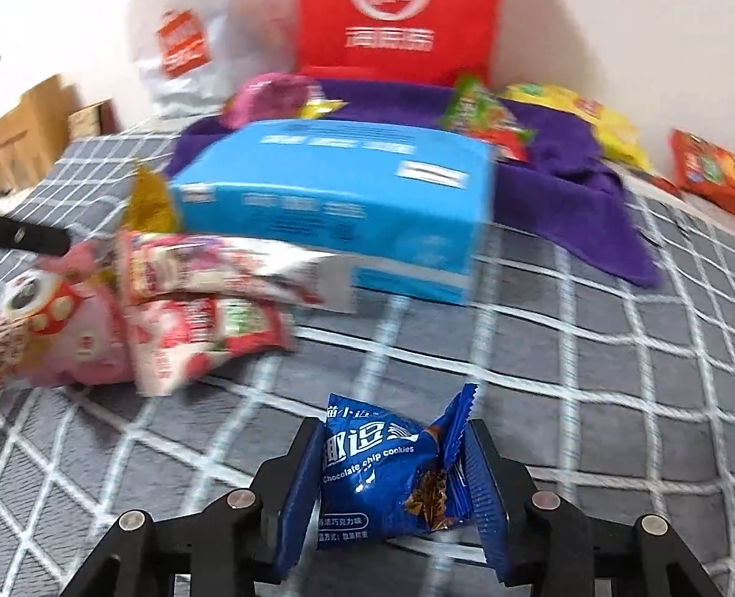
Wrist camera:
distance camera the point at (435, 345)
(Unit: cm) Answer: 16.0 centimetres
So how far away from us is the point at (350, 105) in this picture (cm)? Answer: 38.1 centimetres
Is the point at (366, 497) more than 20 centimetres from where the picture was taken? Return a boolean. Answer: False
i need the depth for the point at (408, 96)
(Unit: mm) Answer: 370 millimetres
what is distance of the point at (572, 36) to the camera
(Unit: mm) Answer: 348 millimetres
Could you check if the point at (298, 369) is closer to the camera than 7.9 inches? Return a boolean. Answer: True
